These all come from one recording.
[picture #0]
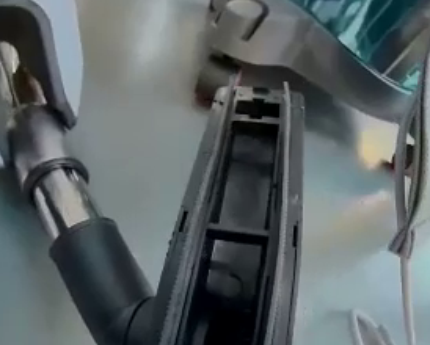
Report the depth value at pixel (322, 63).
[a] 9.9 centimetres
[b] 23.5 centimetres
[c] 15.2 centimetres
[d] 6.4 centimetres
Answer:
b
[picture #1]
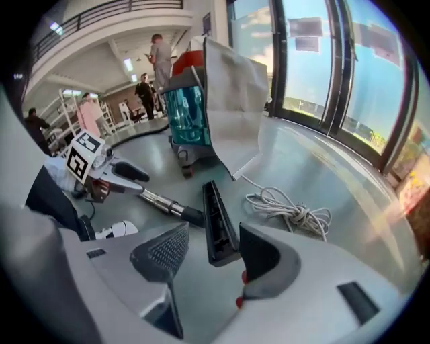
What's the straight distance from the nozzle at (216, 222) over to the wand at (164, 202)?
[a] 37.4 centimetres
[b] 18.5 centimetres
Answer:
b
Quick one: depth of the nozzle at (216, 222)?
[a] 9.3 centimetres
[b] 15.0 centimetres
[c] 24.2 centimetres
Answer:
b
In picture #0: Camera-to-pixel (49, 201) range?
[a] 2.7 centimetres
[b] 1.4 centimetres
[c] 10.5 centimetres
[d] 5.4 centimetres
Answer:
c
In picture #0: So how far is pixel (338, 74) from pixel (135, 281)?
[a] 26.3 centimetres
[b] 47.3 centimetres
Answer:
a
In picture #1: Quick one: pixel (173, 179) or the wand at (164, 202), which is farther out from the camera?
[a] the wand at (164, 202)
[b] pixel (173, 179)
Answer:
b
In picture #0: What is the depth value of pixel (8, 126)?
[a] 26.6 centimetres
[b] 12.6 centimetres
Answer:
b
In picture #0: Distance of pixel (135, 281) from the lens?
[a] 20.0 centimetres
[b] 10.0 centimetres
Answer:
b
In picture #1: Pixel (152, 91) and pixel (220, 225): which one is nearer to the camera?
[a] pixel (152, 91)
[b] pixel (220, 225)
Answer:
b
